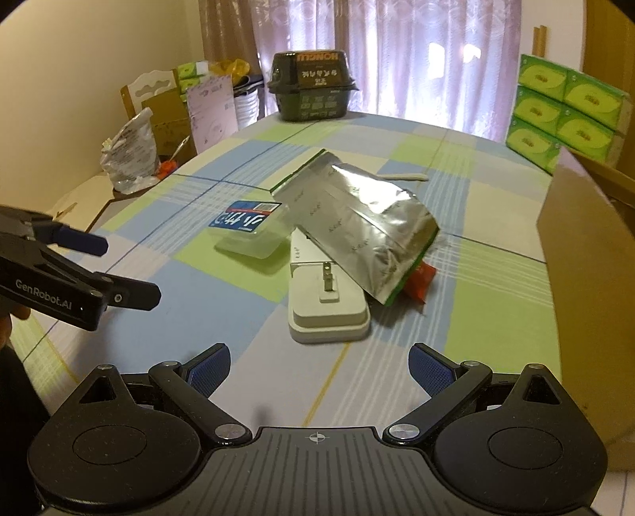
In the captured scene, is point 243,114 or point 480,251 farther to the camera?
point 243,114

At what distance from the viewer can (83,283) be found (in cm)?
11.4

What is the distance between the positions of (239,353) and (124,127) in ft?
3.75

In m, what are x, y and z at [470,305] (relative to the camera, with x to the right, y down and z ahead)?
(0.144, 0.029, 0.252)

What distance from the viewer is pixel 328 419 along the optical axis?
186mm

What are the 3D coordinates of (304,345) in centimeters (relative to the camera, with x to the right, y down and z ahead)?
(-0.9, 5.5, 23.1)

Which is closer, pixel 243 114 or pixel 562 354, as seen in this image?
pixel 562 354

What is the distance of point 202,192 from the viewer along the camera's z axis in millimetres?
424

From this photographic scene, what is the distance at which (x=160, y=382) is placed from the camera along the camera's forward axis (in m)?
0.07

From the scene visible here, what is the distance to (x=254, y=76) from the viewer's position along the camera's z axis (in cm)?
136.5

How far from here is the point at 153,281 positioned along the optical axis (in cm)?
28.8

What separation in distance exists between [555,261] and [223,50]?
206.4 cm

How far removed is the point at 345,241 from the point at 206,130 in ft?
4.02

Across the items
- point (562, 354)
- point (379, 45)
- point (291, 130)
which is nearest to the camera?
point (562, 354)

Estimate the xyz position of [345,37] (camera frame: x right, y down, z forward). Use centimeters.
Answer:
(14.7, -120.7, 115.5)

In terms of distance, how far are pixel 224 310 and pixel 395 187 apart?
184 mm

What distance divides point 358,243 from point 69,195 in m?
1.72

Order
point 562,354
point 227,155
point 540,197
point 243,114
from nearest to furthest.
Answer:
point 562,354 < point 540,197 < point 227,155 < point 243,114

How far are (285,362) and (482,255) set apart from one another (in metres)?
0.24

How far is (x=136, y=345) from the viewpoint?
0.751 feet

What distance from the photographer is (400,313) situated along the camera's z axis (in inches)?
9.84

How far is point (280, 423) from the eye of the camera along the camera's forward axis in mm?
184
